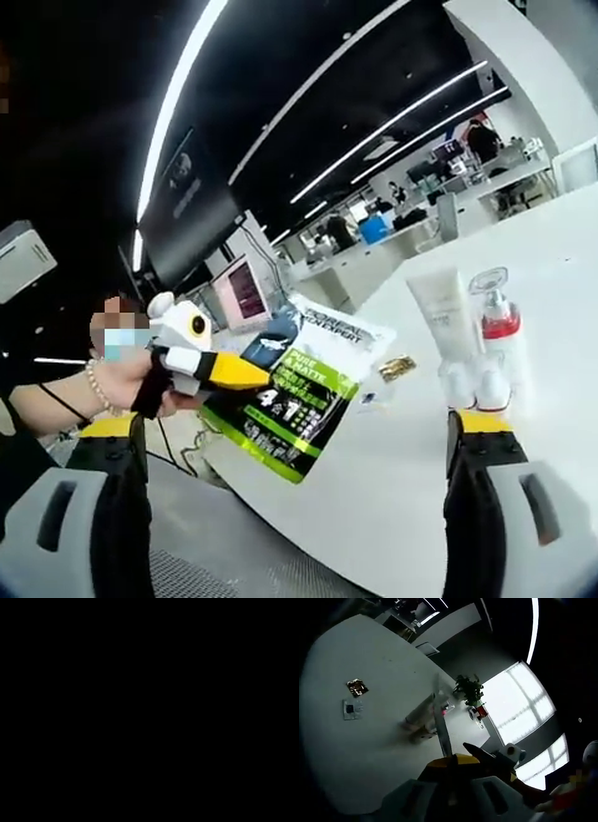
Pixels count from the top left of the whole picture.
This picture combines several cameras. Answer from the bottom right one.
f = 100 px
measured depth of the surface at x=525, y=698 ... 1.97 m
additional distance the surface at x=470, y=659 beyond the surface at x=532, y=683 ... 0.82 m
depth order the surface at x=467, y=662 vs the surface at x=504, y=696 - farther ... the surface at x=467, y=662
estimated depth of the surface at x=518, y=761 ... 0.22 m
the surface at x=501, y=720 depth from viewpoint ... 2.24 m
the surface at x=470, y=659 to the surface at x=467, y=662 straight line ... 0.13 m
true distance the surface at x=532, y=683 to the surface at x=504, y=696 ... 0.97 m
